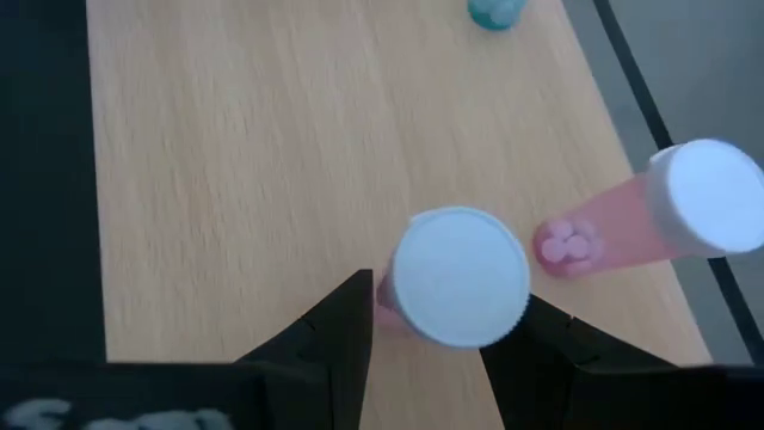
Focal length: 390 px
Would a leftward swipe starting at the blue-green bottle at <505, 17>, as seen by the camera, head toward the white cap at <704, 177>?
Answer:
No.
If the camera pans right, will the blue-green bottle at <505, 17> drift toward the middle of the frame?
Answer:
Yes.
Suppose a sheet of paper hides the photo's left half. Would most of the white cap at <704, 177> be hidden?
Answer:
No.
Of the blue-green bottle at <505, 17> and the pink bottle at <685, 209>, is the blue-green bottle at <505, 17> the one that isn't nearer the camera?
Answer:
Yes.
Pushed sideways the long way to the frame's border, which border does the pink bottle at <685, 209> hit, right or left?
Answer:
Left.
